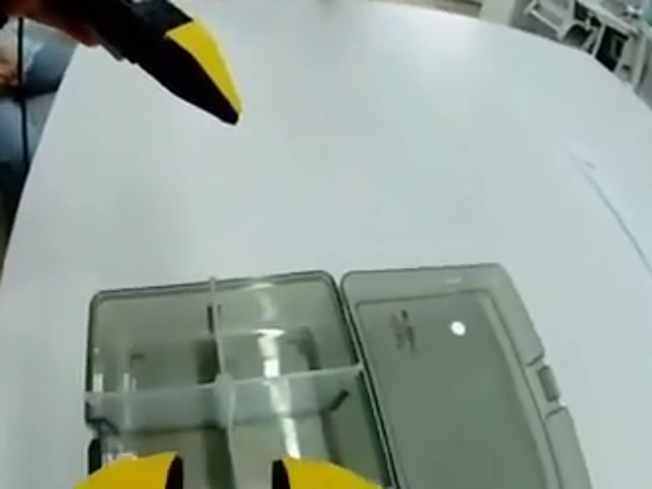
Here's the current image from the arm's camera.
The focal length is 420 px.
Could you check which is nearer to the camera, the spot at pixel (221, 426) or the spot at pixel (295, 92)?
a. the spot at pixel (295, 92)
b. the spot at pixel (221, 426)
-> b. the spot at pixel (221, 426)
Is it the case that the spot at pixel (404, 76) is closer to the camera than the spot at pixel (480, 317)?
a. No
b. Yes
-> a. No
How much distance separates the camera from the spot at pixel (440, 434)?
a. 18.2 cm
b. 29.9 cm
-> a. 18.2 cm
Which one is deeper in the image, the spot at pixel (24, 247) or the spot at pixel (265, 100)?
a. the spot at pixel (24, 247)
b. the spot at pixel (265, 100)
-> b. the spot at pixel (265, 100)
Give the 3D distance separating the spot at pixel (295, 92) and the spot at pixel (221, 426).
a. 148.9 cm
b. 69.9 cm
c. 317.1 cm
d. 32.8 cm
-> d. 32.8 cm
